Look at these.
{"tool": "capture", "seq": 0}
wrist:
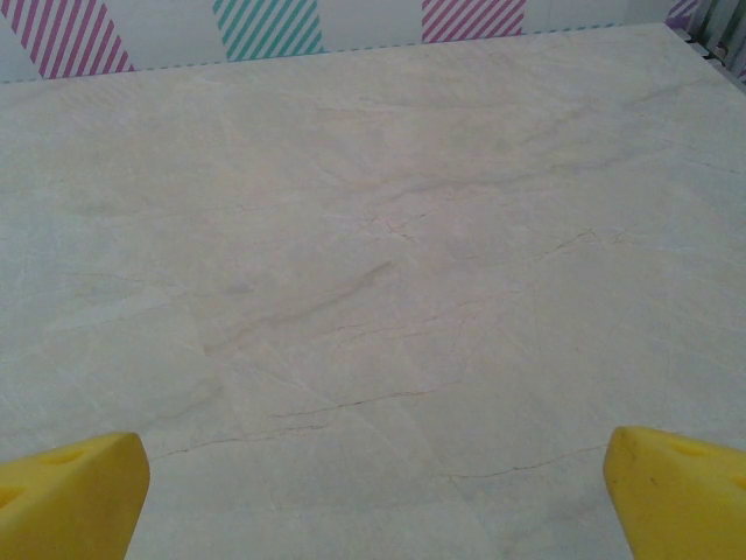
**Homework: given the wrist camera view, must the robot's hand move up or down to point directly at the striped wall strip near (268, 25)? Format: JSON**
{"answer": "up"}

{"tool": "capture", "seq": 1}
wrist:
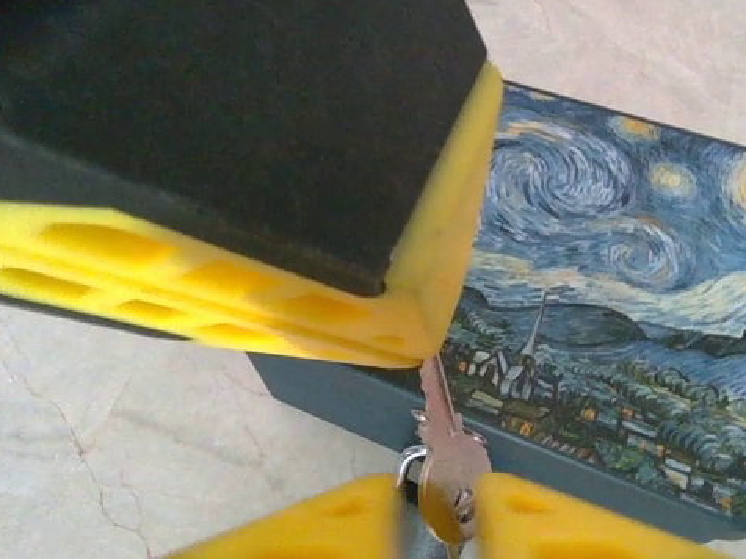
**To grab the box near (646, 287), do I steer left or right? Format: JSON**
{"answer": "right"}

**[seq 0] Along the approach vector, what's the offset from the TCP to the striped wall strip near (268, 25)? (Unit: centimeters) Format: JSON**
{"answer_cm": 37.6}

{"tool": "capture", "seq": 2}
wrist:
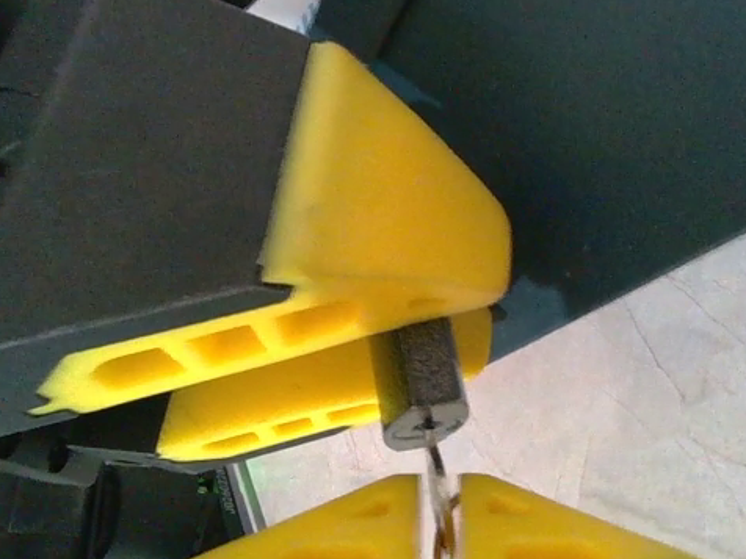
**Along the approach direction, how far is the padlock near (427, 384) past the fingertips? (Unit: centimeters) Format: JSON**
{"answer_cm": 0.6}

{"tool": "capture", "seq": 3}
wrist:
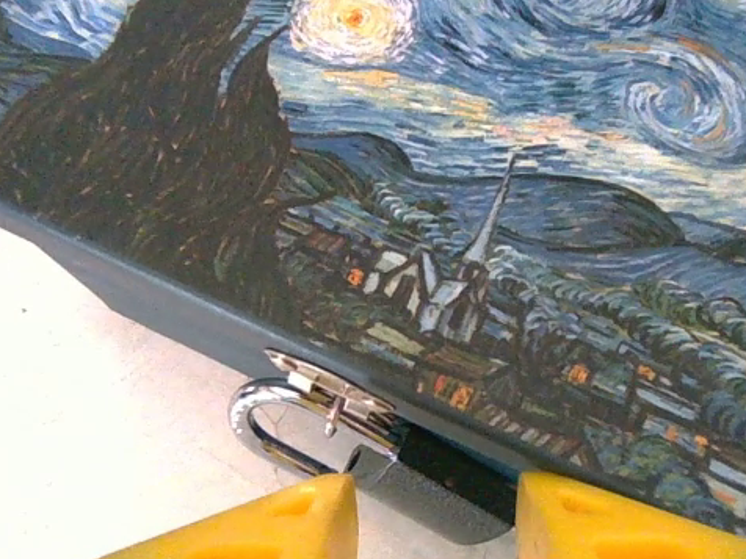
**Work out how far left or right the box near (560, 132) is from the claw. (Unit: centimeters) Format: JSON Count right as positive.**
{"right_cm": 2.1}

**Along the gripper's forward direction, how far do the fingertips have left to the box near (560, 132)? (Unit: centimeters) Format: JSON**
{"answer_cm": 3.8}

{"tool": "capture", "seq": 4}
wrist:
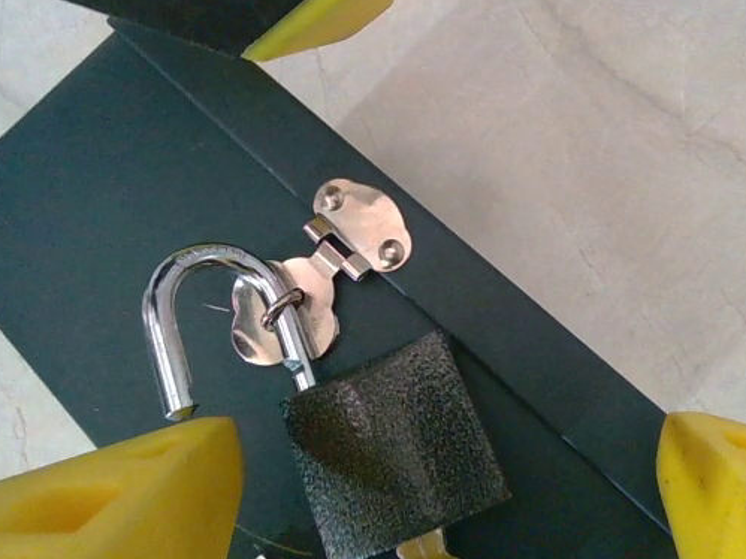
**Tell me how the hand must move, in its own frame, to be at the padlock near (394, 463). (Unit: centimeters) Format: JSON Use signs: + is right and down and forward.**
{"right_cm": -0.8, "down_cm": 0.1, "forward_cm": -0.3}

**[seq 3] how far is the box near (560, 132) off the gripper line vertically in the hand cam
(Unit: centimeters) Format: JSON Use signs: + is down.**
{"down_cm": -4.8}

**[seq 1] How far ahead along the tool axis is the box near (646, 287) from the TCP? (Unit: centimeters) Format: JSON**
{"answer_cm": 9.5}

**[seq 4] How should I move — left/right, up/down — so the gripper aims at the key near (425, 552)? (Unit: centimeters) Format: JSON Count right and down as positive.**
{"right_cm": -0.4, "down_cm": 1.5}

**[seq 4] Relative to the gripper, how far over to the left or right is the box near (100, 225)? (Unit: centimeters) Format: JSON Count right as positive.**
{"right_cm": -7.4}

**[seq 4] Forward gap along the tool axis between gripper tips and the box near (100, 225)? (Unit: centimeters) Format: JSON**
{"answer_cm": 4.4}

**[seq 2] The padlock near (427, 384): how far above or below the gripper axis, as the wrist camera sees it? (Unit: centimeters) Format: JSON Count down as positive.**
{"down_cm": -1.8}

